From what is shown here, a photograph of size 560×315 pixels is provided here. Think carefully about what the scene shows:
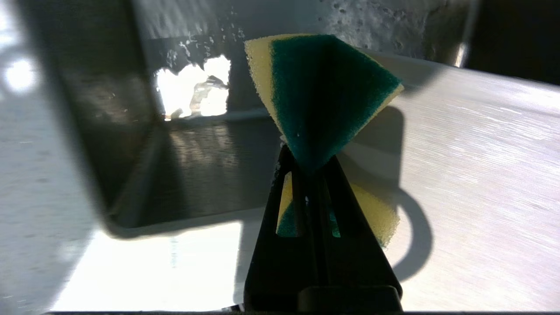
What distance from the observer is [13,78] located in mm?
152

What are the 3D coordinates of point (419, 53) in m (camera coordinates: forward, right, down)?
(0.452, 0.223, -0.174)

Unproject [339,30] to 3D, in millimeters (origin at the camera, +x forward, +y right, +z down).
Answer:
(421, 88, -195)

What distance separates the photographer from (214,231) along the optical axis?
22.7 cm

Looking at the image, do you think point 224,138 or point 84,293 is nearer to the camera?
point 84,293

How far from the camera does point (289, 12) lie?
1.287 feet

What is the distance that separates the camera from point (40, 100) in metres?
0.159

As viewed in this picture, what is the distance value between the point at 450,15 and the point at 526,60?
13.1 cm

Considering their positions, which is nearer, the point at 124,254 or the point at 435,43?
the point at 124,254

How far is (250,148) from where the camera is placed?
1.087 feet

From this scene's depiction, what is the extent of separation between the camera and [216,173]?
28.8cm

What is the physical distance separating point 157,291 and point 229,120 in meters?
0.236

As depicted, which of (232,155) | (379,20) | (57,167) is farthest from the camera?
(379,20)

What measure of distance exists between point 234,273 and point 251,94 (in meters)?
0.246

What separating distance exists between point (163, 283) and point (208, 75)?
0.852 ft

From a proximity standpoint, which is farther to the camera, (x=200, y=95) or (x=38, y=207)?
(x=200, y=95)

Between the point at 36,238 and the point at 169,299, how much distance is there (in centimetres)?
11.2

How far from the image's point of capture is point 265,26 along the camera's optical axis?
0.388 metres

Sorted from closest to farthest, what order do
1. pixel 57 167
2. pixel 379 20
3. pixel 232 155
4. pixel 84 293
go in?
pixel 57 167
pixel 84 293
pixel 232 155
pixel 379 20

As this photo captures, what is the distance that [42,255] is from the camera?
201 mm

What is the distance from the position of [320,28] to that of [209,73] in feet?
0.572

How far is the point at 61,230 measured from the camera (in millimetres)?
196

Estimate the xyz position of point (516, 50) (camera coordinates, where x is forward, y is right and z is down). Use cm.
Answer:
(38.4, 32.3, -15.3)
